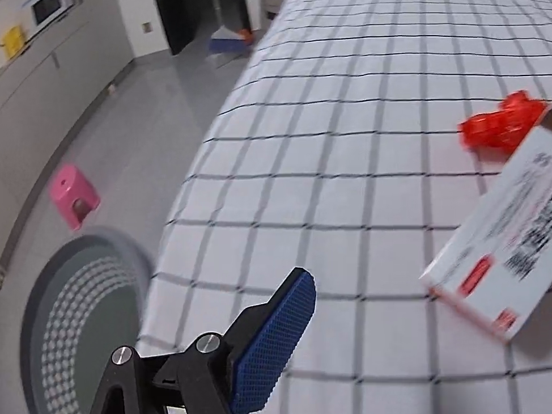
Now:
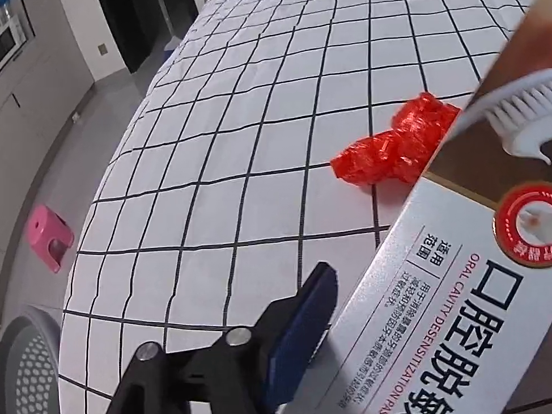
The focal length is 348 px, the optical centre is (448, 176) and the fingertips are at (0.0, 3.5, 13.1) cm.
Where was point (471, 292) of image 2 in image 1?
out of view
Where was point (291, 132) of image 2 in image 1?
[407, 109]
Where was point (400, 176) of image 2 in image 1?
[502, 140]
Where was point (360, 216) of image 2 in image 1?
[468, 165]
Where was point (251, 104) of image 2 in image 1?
[368, 86]
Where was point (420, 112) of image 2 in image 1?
[521, 100]
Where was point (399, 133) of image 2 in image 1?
[506, 112]
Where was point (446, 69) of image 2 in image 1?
[517, 82]
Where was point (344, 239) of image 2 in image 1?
[456, 178]
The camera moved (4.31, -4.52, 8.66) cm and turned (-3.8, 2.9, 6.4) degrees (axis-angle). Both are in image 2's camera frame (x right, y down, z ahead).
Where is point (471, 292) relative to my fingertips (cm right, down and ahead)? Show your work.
Match in image 1: out of view, so can't triangulate
Depth ~ 8.7 cm
Right of the camera = (x - centre x) * depth / focal length = (471 - 448) * 8.7 / 348 = 0.6 cm
Down from the camera = (y - centre y) * depth / focal length = (292 - 176) * 8.7 / 348 = 2.9 cm
From the fingertips = (right, down, depth) - fingertips = (0.6, 2.9, 8.7) - (0.0, 3.5, 13.1) = (0.6, -0.6, -4.4) cm
Is that point where the fingertips would close? maybe
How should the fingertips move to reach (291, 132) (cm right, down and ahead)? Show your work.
Match in image 1: (407, 109)
Lens distortion: too large to triangulate
Depth ~ 20.6 cm
Right of the camera ~ -10.1 cm
Down from the camera ~ -2.8 cm
From the fingertips = (right, down, depth) - fingertips = (-10.1, -2.8, 20.6) - (0.0, 3.5, 13.1) = (-10.1, -6.3, 7.5) cm
Is that point where the fingertips would close? no
